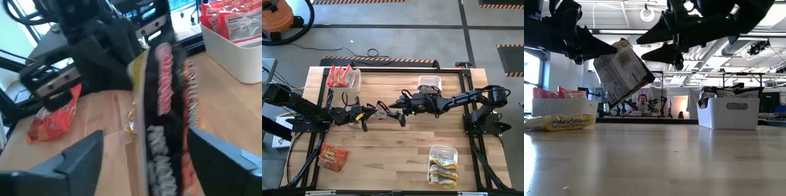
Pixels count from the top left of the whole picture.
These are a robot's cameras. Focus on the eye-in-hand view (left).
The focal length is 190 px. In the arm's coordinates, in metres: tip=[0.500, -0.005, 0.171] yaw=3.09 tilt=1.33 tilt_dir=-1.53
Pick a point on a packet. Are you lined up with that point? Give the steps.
Packet: pixel (167, 114)
Going straight down, the gripper lands at: (157, 161)
Error right in the image ≈ 0.014 m
Error up in the image ≈ 0.020 m
Image right, in the arm's axes = (cos(yaw), sin(yaw)) = (cos(3.09), sin(3.09)) = (-0.999, 0.052)
Image up, in the arm's axes = (-sin(yaw), cos(yaw)) = (-0.052, -0.999)
Move = error right · image right + error up · image up = 0.014 · (-0.999, 0.052) + 0.020 · (-0.052, -0.999) = (-0.015, -0.019) m
Target = tip + move = (0.500, -0.005) + (-0.015, -0.019) = (0.485, -0.024) m
Length of the move = √((-0.015)² + (-0.019)²) = 0.024 m
Lined up (within 0.02 m)? 0.024 ≥ 0.02, so no
